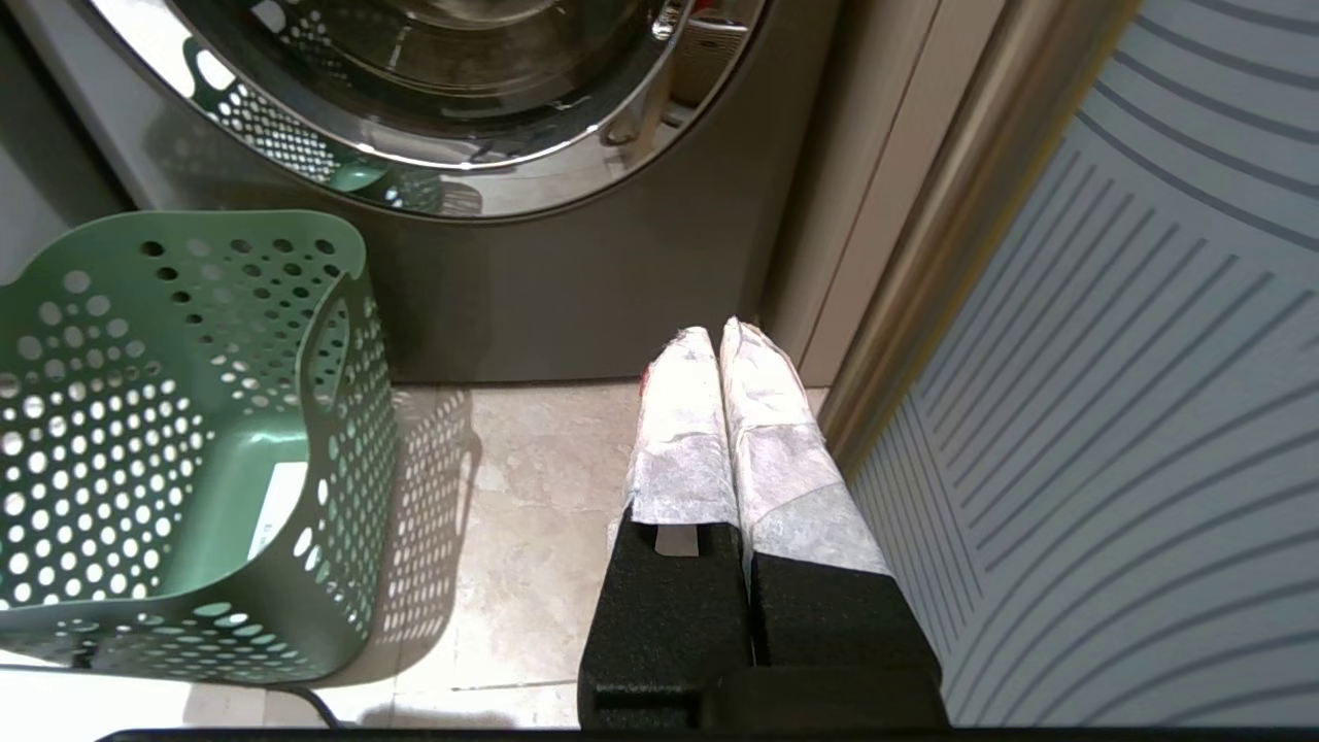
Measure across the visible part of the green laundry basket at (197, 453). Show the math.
True size: about 42.1 cm
Edge pixels: (197, 212), (197, 679)
Apparent size = 679 - 212 = 467 px
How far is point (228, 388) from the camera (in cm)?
77.7
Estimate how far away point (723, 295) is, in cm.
81.4
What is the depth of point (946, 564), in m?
0.37
